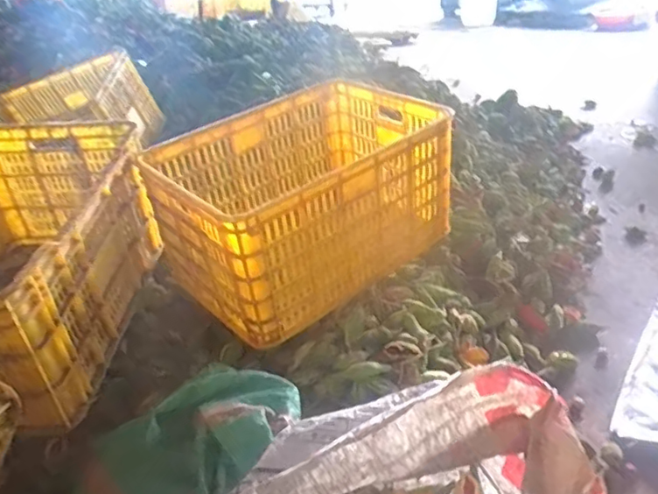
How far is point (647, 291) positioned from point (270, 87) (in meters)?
1.684

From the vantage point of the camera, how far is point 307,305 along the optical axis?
1275mm

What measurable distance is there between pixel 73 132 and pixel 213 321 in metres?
0.579

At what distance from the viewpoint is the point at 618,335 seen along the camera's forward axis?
1.475m

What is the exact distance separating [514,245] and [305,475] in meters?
1.193

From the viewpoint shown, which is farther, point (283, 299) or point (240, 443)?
point (283, 299)

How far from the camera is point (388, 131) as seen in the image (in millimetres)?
1528

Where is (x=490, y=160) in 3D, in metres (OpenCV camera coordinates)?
(0.621, -0.332, 2.239)

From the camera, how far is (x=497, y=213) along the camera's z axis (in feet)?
6.135

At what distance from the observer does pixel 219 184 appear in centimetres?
152.2

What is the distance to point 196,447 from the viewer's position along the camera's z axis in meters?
0.848

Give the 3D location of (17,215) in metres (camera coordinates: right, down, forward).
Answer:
(-0.873, -0.090, 1.665)

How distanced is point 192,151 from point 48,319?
60.1 centimetres

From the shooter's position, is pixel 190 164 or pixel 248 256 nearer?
pixel 248 256

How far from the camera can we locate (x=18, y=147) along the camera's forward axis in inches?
58.39

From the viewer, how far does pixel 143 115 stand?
268.8 centimetres

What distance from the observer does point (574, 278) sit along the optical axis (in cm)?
170.8

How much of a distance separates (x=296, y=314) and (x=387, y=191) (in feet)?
1.105

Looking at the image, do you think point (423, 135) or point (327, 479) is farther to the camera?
point (423, 135)

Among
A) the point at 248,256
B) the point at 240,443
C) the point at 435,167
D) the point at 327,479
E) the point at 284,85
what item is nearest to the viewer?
the point at 327,479

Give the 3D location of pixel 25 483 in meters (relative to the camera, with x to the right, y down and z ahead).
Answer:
(-0.599, 0.468, 1.175)

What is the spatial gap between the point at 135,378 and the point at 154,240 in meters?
0.351

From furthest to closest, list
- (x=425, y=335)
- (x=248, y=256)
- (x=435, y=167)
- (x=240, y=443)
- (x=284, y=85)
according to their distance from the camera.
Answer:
(x=284, y=85) > (x=435, y=167) > (x=425, y=335) > (x=248, y=256) > (x=240, y=443)
